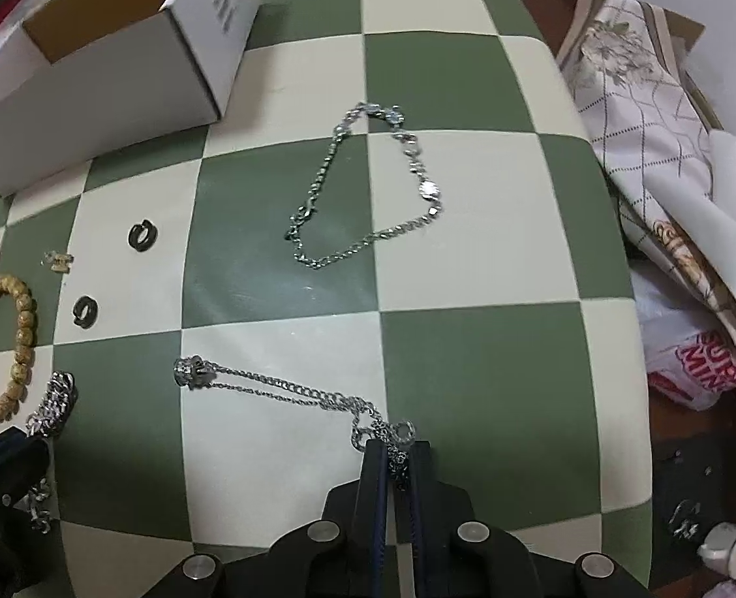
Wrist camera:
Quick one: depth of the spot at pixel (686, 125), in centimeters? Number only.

45.9

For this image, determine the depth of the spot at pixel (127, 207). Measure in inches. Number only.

6.4

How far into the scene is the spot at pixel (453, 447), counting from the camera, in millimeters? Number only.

124

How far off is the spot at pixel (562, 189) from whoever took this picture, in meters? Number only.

0.152

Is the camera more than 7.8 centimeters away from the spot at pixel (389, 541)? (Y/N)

Y.

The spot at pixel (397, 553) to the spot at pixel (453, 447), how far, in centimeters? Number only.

4.1

